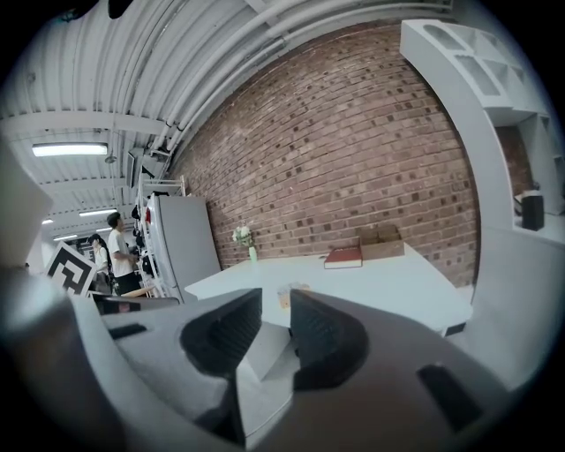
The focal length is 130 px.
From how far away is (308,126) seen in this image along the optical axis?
2.482ft

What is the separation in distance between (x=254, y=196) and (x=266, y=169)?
23.7 centimetres

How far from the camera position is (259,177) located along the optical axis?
3.324 ft

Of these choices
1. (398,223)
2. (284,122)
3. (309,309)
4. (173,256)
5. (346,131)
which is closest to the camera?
(309,309)

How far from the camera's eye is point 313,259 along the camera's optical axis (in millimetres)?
775

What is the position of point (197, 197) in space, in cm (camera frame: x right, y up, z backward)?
(-83.6, 30.9, -128.0)

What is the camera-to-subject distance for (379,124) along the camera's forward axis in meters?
0.540

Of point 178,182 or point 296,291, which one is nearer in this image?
point 296,291

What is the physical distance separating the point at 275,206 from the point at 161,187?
166.2cm

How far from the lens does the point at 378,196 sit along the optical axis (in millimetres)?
621

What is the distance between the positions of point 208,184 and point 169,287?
1.159m

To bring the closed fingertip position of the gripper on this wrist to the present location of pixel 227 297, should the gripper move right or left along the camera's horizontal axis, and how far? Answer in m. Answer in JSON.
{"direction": "left", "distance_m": 0.028}

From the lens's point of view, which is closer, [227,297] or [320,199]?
[227,297]

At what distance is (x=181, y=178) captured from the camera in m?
1.603

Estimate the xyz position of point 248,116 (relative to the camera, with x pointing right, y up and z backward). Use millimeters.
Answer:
(-250, 1000, -992)

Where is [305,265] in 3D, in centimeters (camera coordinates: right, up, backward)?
(16.4, -21.5, -70.9)

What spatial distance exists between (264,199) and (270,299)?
2.463ft

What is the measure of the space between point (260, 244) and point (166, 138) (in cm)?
211.3

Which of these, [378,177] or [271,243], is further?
[271,243]

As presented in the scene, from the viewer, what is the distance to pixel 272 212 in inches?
39.24

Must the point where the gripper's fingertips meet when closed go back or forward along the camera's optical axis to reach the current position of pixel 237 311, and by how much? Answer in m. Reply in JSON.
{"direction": "back", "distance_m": 0.028}

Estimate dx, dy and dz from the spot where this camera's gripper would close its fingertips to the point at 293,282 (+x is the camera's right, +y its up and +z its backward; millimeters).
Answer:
(80, -184, -423)

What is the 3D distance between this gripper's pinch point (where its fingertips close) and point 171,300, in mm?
163

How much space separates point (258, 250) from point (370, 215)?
868mm

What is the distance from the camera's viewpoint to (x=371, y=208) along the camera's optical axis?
649 millimetres

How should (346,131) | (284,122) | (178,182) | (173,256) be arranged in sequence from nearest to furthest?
1. (346,131)
2. (284,122)
3. (173,256)
4. (178,182)
